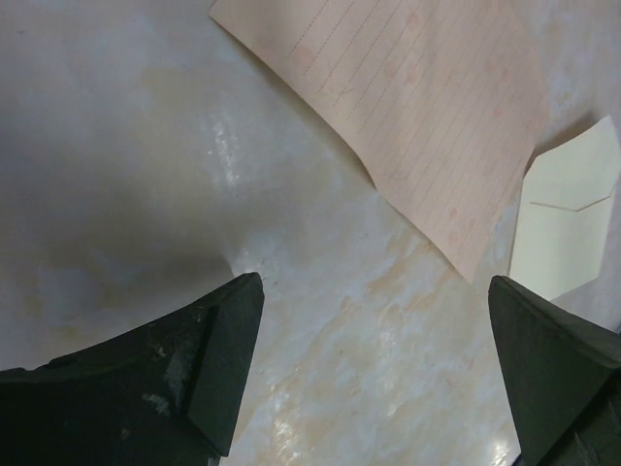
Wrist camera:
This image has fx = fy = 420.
How far ahead of the fingertips is the tan lined page at (412, 72), measured along the gripper's pointing direction?
1) 10.2 cm
2) 20.7 cm
1)
Estimate depth: the envelope at (570, 182).
1) 56.6 cm
2) 89.9 cm
3) 35.6 cm
3)
By how much, and which way, is the tan lined page at (412, 72) off to the side of the gripper (cm)?
1.9 cm right.
How far should the hand move laterally to line up with the envelope at (570, 182)?
1) 16.8 cm right
2) 16.8 cm left
1)
